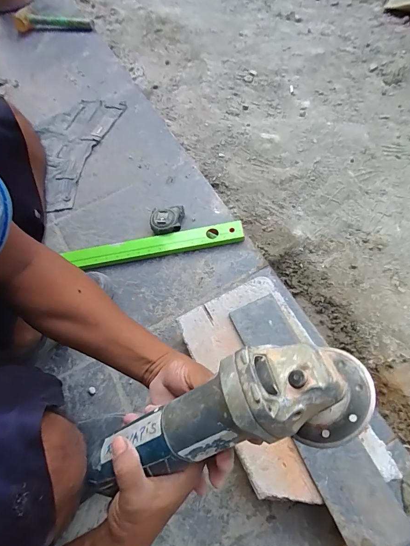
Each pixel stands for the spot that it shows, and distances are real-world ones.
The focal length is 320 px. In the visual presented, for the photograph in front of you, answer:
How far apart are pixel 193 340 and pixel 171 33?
1.489 meters

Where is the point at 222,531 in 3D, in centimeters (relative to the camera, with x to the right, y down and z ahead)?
(2.9, 42.2, 49.4)

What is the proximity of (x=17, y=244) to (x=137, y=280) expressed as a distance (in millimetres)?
378

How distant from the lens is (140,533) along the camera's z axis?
10.54 inches

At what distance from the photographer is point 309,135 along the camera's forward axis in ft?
3.187

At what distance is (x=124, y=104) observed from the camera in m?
1.070

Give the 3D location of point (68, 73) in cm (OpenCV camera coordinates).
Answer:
(-49.6, -72.4, 122.4)

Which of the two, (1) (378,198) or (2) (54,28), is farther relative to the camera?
(2) (54,28)

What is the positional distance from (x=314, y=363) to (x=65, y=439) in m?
0.203

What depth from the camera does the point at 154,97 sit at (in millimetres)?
1242

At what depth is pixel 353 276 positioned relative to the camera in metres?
0.768

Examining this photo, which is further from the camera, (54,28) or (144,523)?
(54,28)

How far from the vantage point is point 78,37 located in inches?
53.39

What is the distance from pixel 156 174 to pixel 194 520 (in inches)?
31.54

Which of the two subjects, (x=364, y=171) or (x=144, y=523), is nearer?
(x=144, y=523)

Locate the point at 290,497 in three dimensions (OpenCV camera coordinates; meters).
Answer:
(0.125, 0.327, 0.441)

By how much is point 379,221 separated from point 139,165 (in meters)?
0.670

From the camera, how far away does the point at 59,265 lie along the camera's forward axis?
15.36 inches

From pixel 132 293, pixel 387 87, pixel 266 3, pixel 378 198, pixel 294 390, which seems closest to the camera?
pixel 294 390

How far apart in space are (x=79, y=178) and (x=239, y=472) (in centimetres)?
84.2

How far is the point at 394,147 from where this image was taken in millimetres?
965

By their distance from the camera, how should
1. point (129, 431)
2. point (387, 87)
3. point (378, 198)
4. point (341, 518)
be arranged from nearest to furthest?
point (129, 431) → point (341, 518) → point (378, 198) → point (387, 87)

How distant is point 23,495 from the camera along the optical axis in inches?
7.40
